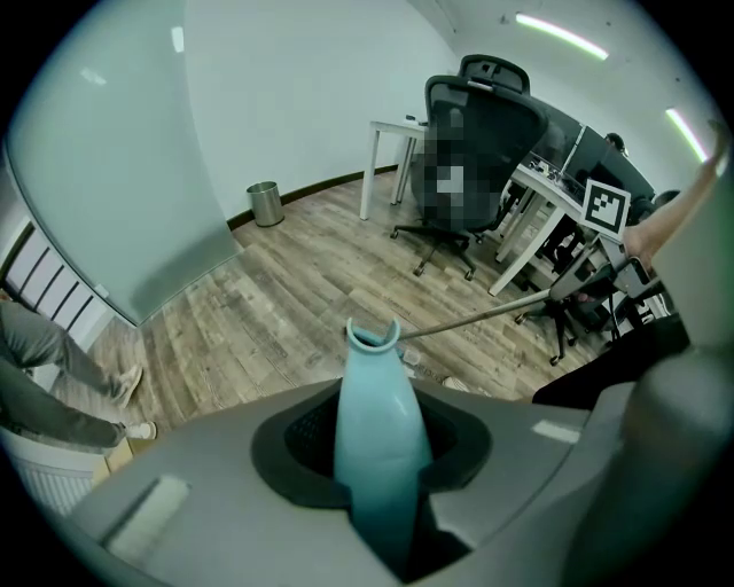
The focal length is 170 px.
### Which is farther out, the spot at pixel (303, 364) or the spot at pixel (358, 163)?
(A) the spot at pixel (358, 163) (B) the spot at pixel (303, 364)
(A) the spot at pixel (358, 163)

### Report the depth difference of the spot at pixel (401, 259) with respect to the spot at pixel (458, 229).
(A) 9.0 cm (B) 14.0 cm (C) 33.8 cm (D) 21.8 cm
(C) 33.8 cm

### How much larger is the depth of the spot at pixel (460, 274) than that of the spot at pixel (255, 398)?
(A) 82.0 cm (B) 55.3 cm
(B) 55.3 cm

